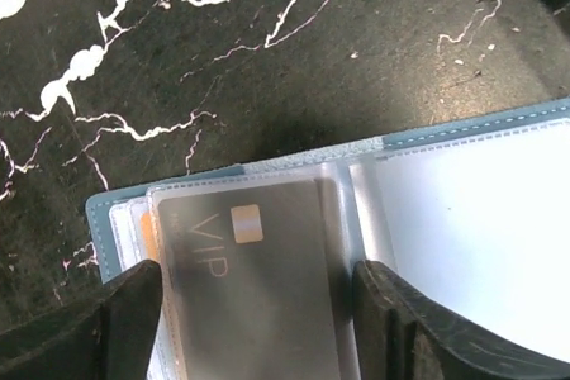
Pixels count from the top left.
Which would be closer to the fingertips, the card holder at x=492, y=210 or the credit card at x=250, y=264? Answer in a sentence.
The credit card is the closer one.
